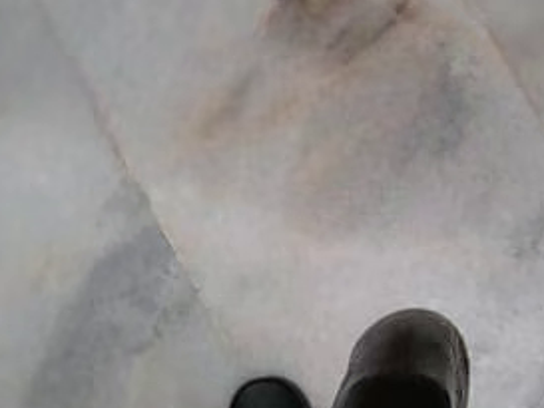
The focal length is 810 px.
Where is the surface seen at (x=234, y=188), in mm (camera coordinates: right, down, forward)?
(-29, -12, 676)

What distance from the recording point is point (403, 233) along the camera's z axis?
655 millimetres

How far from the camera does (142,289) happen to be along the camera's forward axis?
669 millimetres

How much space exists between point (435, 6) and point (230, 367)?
0.35 m

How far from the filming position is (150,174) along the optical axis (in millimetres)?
686

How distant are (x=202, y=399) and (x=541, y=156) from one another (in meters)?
0.34

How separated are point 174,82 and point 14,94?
129 mm

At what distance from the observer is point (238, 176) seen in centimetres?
67.8

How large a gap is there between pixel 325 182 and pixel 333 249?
2.23 inches

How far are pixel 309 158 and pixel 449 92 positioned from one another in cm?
13.0

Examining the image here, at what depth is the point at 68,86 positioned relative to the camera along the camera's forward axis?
0.71m

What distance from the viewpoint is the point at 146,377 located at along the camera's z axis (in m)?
0.66

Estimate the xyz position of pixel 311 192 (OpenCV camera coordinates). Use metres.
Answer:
(0.034, -0.009, 0.669)

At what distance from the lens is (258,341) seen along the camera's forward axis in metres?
0.65

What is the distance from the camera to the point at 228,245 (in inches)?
26.30

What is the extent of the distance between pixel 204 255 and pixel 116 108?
0.14 metres

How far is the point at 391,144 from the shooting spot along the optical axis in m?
0.67

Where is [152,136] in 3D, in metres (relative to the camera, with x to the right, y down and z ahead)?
(-0.095, -0.054, 0.692)
